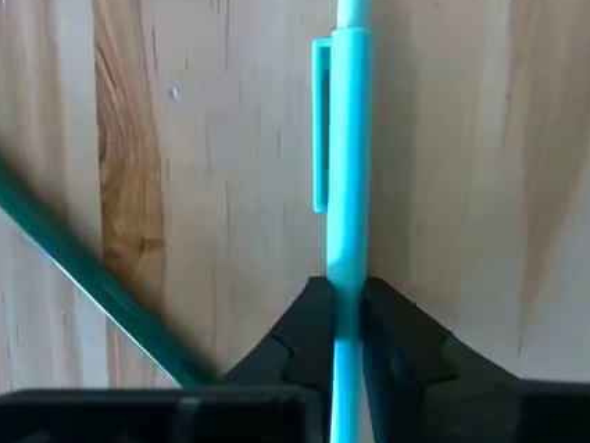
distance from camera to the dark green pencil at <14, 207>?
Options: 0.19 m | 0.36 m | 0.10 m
0.10 m

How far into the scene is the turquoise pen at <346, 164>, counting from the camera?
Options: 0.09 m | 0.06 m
0.09 m

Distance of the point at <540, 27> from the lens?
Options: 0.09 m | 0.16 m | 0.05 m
0.09 m

